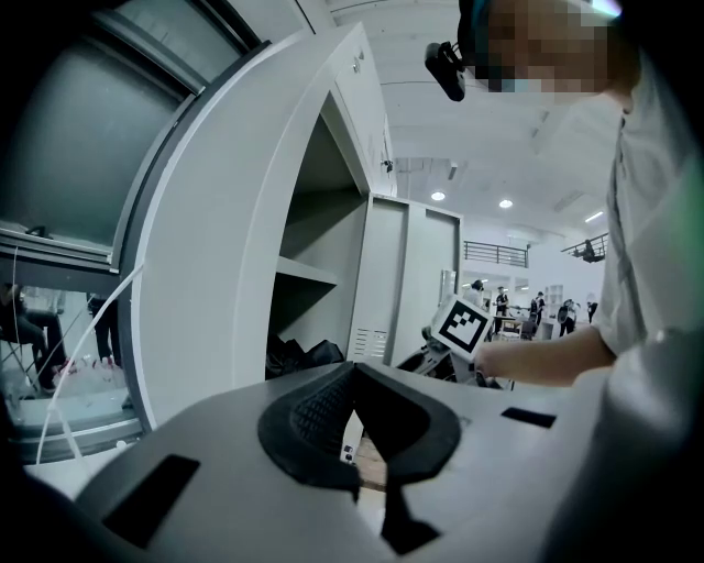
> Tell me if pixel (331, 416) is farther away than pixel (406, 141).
No
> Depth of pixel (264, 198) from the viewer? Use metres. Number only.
0.097
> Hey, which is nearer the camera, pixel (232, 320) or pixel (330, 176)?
pixel (232, 320)
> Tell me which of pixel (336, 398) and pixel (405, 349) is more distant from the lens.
pixel (405, 349)
